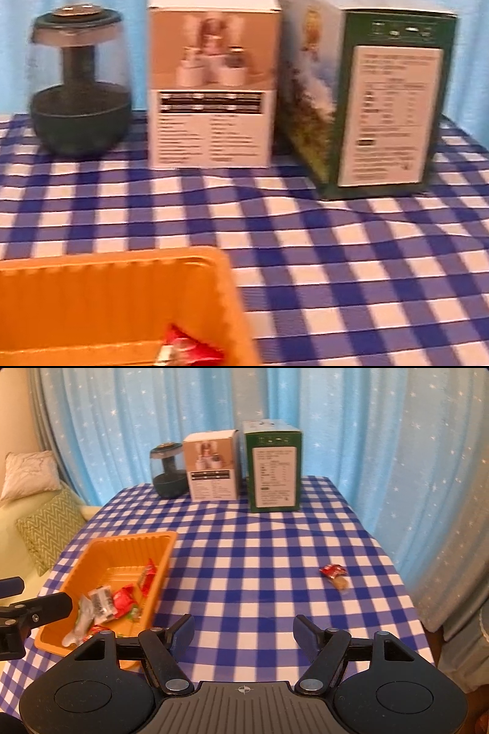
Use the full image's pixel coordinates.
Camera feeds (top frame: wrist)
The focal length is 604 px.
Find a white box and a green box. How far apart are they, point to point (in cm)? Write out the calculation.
White box: pixel (214, 79), depth ≈ 60.9 cm
Green box: pixel (367, 83), depth ≈ 55.0 cm
Gap across the image ≈ 15.0 cm
Depth gap = 60.9 − 55.0 = 5.9 cm
Straight-line distance = √(gap across the image² + depth gap²) = √(15.0² + 5.9²) = 16.1 cm
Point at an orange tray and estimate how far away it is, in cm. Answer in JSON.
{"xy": [87, 284], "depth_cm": 41.7}
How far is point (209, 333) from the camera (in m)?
0.407
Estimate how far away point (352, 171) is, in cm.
60.3
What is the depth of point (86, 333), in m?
0.430
